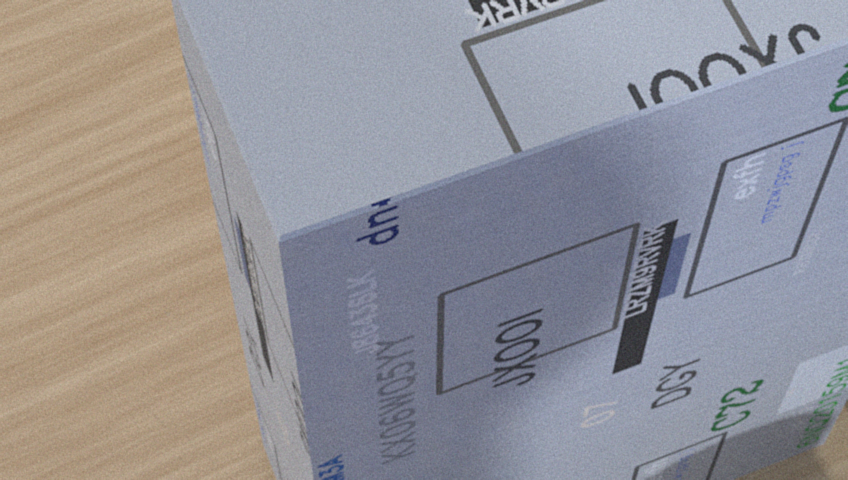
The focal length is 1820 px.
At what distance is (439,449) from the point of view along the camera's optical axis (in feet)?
1.40

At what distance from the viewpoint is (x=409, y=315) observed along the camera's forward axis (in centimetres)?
35.7

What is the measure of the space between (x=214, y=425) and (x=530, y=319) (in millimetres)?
195

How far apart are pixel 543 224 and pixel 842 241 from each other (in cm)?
9.9

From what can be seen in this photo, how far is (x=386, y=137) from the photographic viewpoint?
320 mm

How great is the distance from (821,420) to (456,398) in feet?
0.54

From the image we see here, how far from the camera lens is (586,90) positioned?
1.067 ft

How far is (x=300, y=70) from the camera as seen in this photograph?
0.33 meters

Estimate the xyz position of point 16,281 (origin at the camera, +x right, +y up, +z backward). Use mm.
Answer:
(-129, -13, -576)

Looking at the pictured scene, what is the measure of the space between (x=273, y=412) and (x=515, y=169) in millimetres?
159

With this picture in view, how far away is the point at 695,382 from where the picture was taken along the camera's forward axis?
1.497 ft

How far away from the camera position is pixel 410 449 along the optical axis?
41.9 centimetres

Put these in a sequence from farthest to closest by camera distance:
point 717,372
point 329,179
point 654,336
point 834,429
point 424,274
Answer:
point 834,429
point 717,372
point 654,336
point 424,274
point 329,179

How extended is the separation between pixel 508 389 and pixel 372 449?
0.03 metres

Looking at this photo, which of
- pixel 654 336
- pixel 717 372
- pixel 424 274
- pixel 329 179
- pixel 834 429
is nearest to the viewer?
pixel 329 179

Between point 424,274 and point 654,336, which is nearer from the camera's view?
point 424,274

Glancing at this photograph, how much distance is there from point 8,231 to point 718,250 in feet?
0.91

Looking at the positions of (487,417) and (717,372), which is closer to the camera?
(487,417)

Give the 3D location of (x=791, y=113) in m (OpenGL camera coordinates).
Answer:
(0.070, 0.024, -0.346)

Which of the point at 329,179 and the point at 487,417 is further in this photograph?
the point at 487,417

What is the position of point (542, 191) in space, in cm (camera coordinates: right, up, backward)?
(2.2, 0.9, -33.4)

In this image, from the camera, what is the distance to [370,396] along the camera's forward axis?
1.258ft

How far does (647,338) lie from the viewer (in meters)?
0.42
